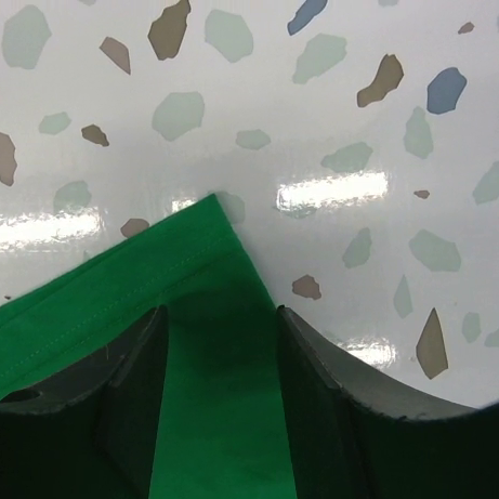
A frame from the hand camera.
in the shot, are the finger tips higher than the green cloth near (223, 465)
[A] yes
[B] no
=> [A]
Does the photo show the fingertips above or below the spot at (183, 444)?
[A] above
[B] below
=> [A]
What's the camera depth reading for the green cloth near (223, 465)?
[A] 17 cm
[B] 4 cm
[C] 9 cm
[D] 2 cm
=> [A]
